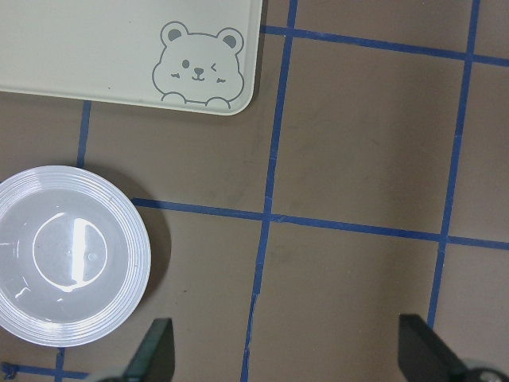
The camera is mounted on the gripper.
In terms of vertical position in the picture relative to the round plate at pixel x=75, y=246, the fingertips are further down.
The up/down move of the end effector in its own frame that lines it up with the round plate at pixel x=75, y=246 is 4.8 cm down.
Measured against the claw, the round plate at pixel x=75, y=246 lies left.
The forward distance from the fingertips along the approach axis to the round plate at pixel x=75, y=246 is 31.2 cm.
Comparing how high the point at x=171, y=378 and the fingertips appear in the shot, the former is lower.
